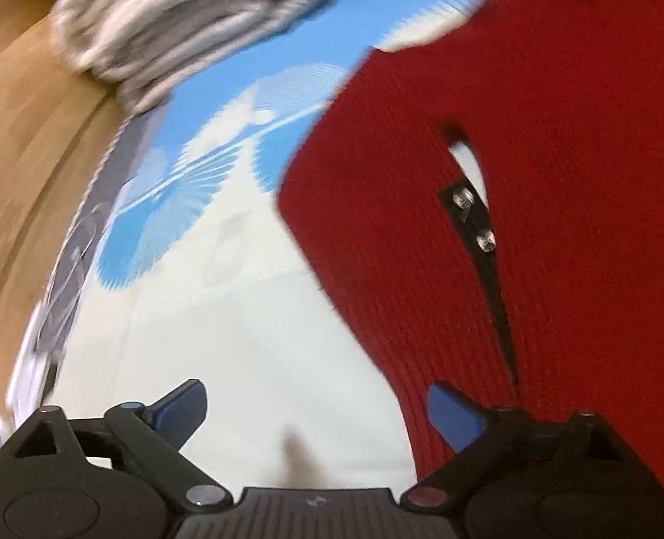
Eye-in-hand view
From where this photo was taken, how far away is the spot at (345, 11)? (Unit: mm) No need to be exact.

563 mm

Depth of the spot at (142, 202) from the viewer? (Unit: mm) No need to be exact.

537 mm

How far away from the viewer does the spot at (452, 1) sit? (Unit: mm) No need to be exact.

427 mm

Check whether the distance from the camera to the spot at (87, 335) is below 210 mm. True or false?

False

